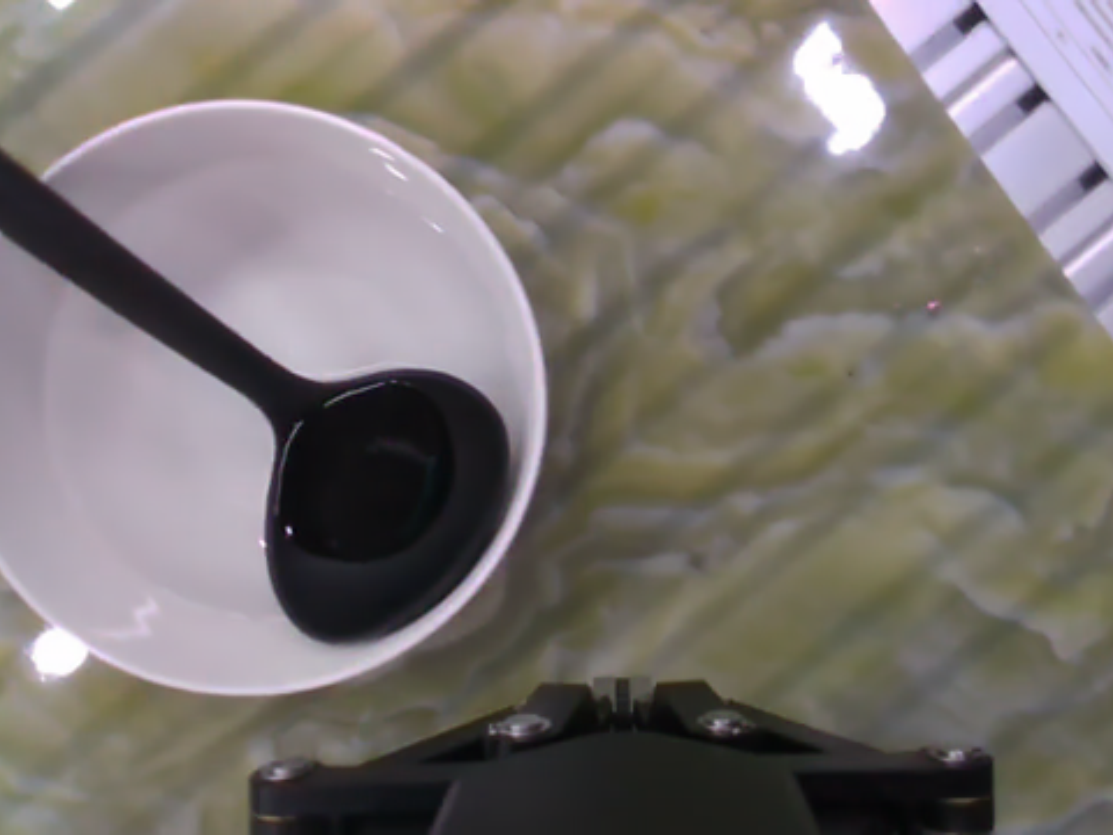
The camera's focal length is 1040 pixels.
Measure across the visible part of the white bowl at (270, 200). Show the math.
Physical size ≈ 18.2 cm
Edge pixels: (50, 620), (441, 182)
Size in the image = √((441 - 50)² + (620 - 182)²) = 587 px
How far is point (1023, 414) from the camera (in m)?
0.428
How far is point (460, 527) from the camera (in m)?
0.349
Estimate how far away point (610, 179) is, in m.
0.408
